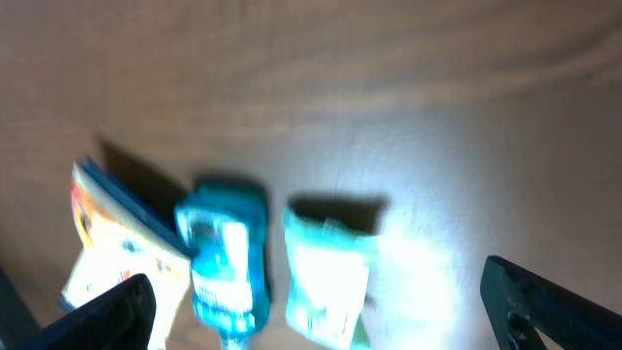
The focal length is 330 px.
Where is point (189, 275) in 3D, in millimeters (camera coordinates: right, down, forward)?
(-109, 91, 290)

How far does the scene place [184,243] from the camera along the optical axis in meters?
0.270

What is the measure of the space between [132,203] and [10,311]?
1.171ft

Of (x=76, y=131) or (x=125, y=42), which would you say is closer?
(x=125, y=42)

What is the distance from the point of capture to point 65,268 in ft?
1.292

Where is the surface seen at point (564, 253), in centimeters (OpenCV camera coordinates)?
(17.3, 5.4, 22.2)

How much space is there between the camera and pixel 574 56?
0.586 feet

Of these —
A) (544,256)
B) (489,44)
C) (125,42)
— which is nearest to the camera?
(489,44)

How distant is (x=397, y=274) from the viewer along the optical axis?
0.267 meters

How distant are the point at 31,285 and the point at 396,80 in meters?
0.533

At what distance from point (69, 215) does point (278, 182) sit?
25.8 cm

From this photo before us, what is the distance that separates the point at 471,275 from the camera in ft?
0.817

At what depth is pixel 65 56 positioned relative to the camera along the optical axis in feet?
0.881

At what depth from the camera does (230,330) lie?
0.292 m

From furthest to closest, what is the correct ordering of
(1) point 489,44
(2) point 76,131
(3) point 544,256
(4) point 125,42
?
(2) point 76,131, (4) point 125,42, (3) point 544,256, (1) point 489,44

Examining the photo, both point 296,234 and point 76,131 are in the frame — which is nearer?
point 296,234

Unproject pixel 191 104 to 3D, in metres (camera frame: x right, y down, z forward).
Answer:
(-0.095, -0.056, 0.255)

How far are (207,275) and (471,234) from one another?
21.3cm

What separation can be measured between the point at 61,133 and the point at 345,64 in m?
0.281

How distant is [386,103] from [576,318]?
0.559ft

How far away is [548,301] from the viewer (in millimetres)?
69

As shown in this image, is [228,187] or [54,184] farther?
[54,184]

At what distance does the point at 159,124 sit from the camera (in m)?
0.271
